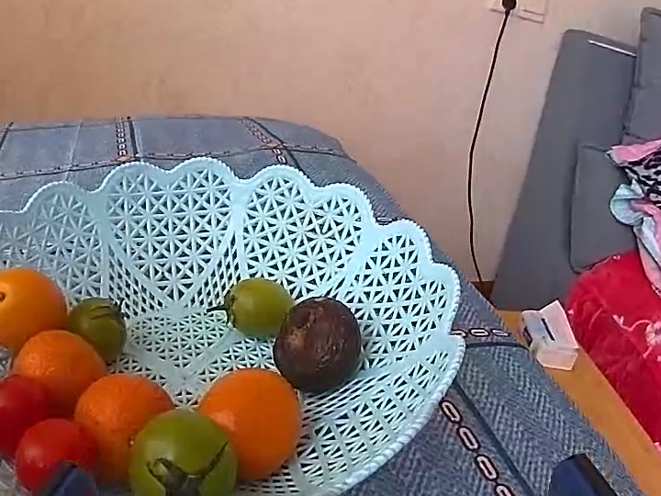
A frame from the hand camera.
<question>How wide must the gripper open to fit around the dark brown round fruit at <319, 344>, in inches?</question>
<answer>Edge to edge, the dark brown round fruit at <319, 344> spans 1.4 in.</answer>
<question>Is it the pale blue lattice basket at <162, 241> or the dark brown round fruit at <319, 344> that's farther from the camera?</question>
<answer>Seen from the camera, of the pale blue lattice basket at <162, 241> and the dark brown round fruit at <319, 344> the further one is the pale blue lattice basket.</answer>
